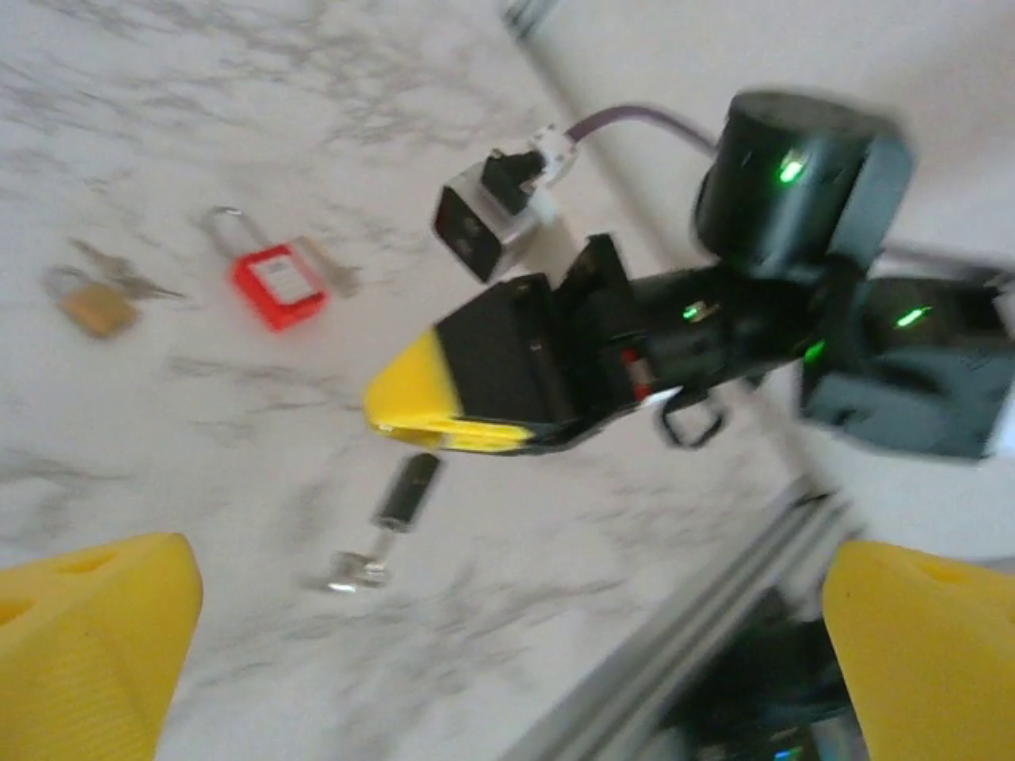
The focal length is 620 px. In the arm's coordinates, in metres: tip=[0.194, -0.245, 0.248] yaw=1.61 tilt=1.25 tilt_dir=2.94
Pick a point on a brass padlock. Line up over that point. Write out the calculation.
Brass padlock: pixel (92, 302)
Going straight down, the gripper lands at: (167, 735)
Gap right in the image ≈ -0.098 m
Gap up in the image ≈ 0.181 m
Image right, in the arm's axes = (cos(yaw), sin(yaw)) = (cos(1.61), sin(1.61)) = (-0.039, 0.999)
Image up, in the arm's axes = (-sin(yaw), cos(yaw)) = (-0.999, -0.039)
Move = gap right × image right + gap up × image up = -0.098 × (-0.039, 0.999) + 0.181 × (-0.999, -0.039) = (-0.177, -0.105) m
Goal = tip + move = (0.194, -0.245) + (-0.177, -0.105) = (0.017, -0.350) m
Length of the move = √((-0.177)² + (-0.105)²) = 0.206 m
Already lined up (within 0.02 m)? 0.206 ≥ 0.02, so no
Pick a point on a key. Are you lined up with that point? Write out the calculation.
Key: pixel (389, 511)
Going straight down, the gripper lands at: (167, 735)
Gap right in the image ≈ 0.032 m
Gap up in the image ≈ 0.066 m
Image right, in the arm's axes = (cos(yaw), sin(yaw)) = (cos(1.61), sin(1.61)) = (-0.039, 0.999)
Image up, in the arm's axes = (-sin(yaw), cos(yaw)) = (-0.999, -0.039)
Move = gap right × image right + gap up × image up = 0.032 × (-0.039, 0.999) + 0.066 × (-0.999, -0.039) = (-0.067, 0.029) m
Goal = tip + move = (0.194, -0.245) + (-0.067, 0.029) = (0.127, -0.216) m
Length of the move = √((-0.067)² + 0.029²) = 0.073 m
Lined up (within 0.02 m)? 0.073 ≥ 0.02, so no
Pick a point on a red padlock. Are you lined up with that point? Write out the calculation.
Red padlock: pixel (273, 286)
Going straight down, the gripper lands at: (167, 735)
Gap right in the image ≈ -0.021 m, after correcting for the viewing angle (in raw pixels, the point is right of the landing spot)
Gap up in the image ≈ 0.230 m
Image right, in the arm's axes = (cos(yaw), sin(yaw)) = (cos(1.61), sin(1.61)) = (-0.039, 0.999)
Image up, in the arm's axes = (-sin(yaw), cos(yaw)) = (-0.999, -0.039)
Move = gap right × image right + gap up × image up = -0.021 × (-0.039, 0.999) + 0.230 × (-0.999, -0.039) = (-0.229, -0.030) m
Goal = tip + move = (0.194, -0.245) + (-0.229, -0.030) = (-0.035, -0.275) m
Length of the move = √((-0.229)² + (-0.030)²) = 0.231 m
Lined up (within 0.02 m)? 0.231 ≥ 0.02, so no
